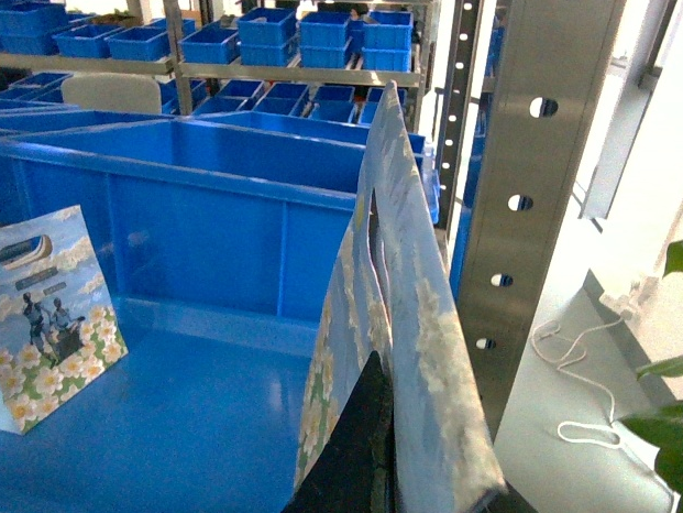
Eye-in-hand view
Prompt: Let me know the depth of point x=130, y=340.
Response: 468 millimetres

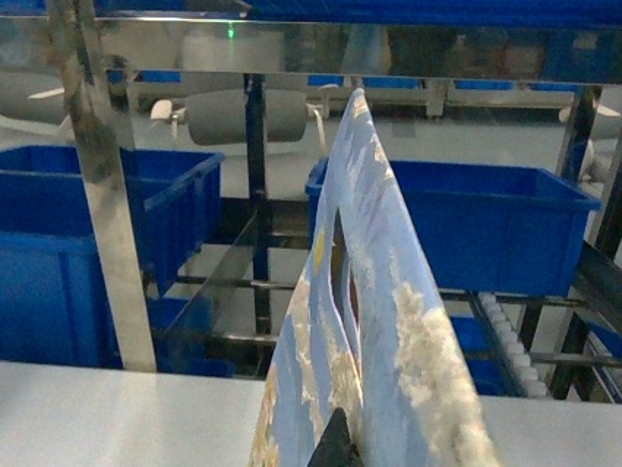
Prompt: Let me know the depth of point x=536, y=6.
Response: 434 millimetres

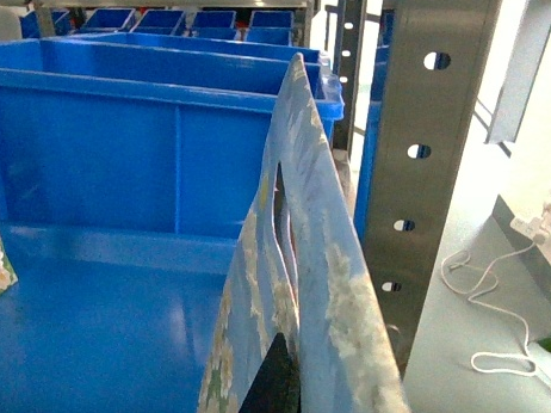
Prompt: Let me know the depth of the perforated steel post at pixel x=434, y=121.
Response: 260 millimetres

